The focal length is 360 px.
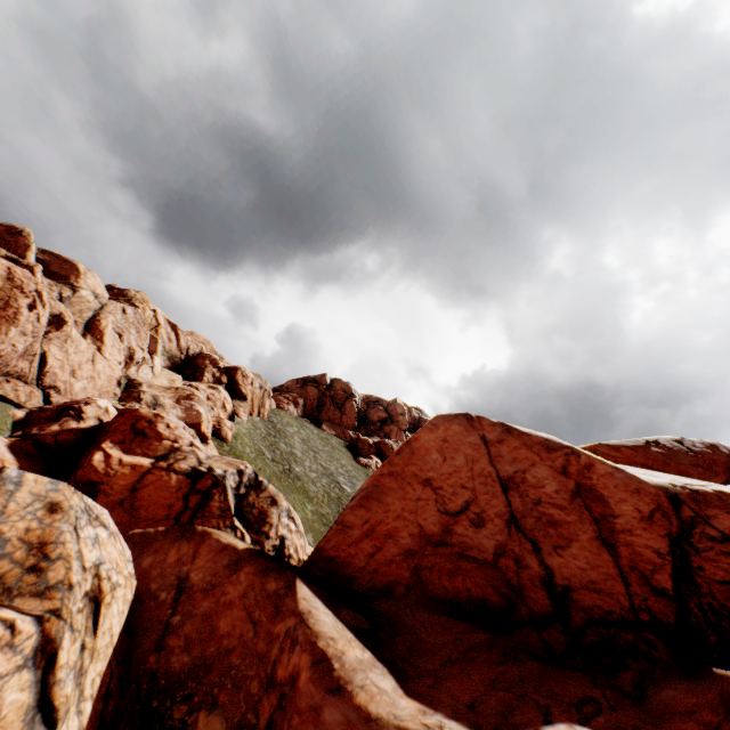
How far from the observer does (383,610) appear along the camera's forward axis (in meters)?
12.4

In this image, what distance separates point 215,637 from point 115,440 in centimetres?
1006

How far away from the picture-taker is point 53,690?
22.2 feet

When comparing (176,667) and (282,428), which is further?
(282,428)

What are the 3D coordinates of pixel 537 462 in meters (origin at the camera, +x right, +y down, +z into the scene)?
(9.22, 5.20, 19.47)

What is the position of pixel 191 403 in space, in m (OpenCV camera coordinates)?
(-15.31, 3.36, 32.12)

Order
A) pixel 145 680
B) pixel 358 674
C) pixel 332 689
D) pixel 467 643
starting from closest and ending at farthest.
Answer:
pixel 332 689
pixel 358 674
pixel 145 680
pixel 467 643

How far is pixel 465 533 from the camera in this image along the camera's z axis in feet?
57.3

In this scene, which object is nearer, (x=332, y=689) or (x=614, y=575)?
(x=332, y=689)

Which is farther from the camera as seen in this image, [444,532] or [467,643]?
[444,532]

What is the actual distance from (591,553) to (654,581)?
7.15 feet

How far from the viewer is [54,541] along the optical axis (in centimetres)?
797

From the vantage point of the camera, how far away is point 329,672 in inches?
331

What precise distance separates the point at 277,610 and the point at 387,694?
3.84 metres

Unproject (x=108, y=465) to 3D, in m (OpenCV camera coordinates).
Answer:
(-10.44, 4.12, 14.88)

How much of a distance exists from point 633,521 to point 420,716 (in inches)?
515

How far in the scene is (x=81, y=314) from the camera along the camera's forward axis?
2309 centimetres

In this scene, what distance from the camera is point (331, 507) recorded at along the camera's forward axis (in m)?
39.7

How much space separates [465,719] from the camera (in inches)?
320

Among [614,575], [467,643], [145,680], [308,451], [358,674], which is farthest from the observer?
[308,451]

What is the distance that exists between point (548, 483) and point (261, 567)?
14.3m

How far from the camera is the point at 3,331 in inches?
650

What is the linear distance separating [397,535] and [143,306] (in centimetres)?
3471
